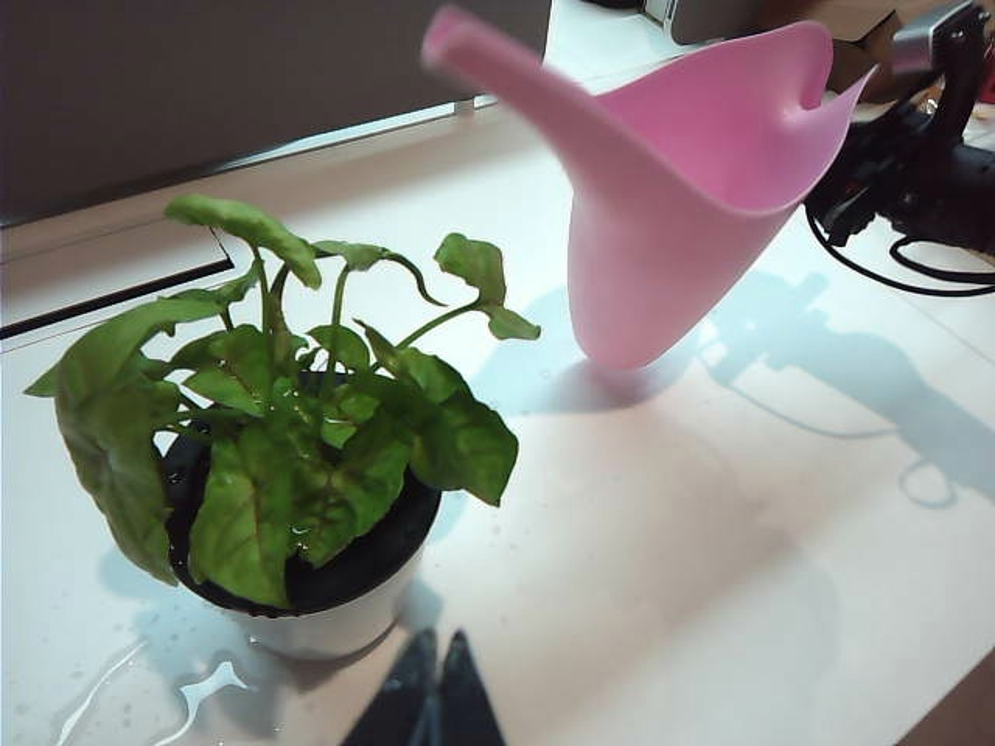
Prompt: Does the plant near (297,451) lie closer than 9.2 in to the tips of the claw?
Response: yes

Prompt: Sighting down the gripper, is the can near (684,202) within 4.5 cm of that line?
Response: no

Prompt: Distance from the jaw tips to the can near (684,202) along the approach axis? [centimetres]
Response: 30.4 cm

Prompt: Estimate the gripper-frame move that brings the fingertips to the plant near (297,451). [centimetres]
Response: 7.0 cm to the left / 7.0 cm down / 14.6 cm forward

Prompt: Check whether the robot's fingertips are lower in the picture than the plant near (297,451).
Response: yes

